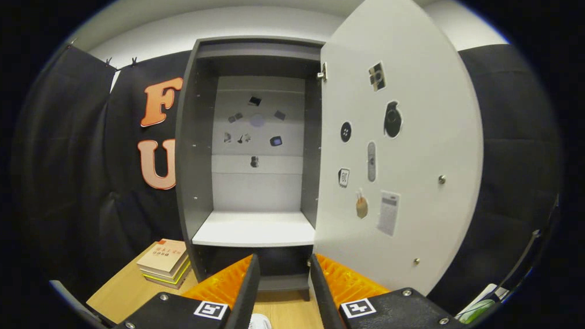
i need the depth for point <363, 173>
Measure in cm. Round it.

Roughly 28 cm.

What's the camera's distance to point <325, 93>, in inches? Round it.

Maybe 17 in.

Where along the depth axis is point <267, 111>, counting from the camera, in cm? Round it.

Estimated at 70 cm.

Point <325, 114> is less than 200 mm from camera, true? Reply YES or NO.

NO

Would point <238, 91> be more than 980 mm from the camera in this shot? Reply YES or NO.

NO

